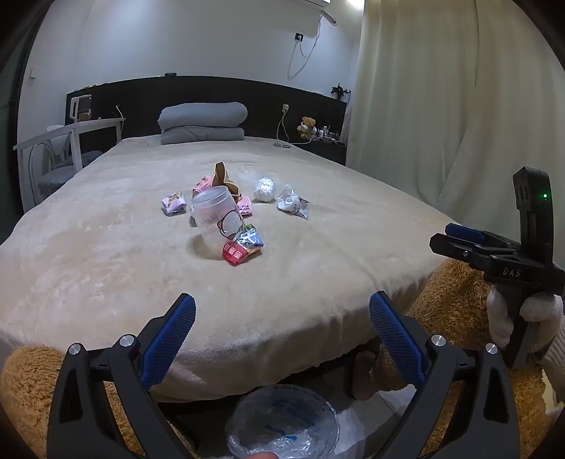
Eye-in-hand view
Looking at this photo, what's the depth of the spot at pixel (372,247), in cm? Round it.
41 cm.

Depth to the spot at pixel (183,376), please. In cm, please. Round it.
Close to 19 cm.

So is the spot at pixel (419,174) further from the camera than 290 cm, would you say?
No.

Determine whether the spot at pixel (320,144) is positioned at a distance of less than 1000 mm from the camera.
No.

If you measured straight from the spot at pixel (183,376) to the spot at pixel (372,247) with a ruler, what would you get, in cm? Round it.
Around 39 cm, point to point.

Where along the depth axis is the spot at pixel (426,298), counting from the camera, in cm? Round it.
Somewhere near 30 cm.

